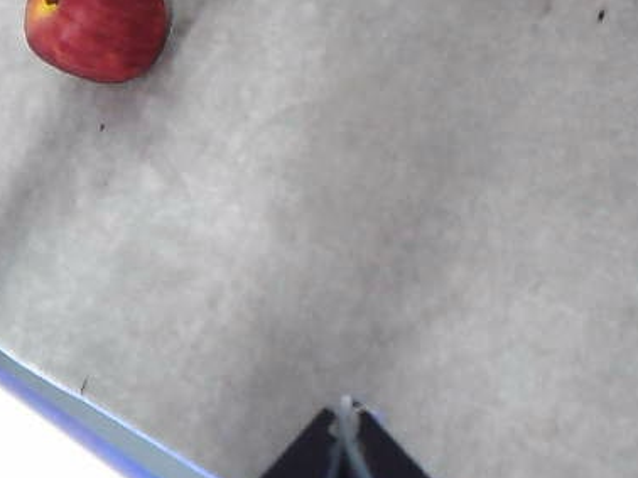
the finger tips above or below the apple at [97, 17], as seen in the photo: below
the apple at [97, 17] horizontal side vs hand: left
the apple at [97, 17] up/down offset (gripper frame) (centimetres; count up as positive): 5
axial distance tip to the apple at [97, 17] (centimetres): 32
